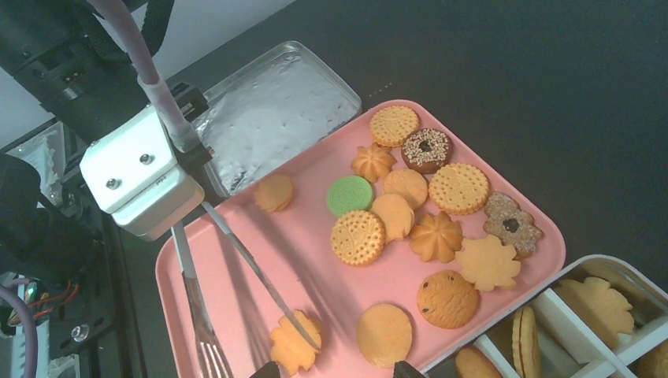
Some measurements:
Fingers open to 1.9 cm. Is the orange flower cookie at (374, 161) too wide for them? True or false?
True

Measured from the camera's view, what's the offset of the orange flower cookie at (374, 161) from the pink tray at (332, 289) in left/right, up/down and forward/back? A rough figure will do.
Right by 4 cm, up by 11 cm, forward by 4 cm

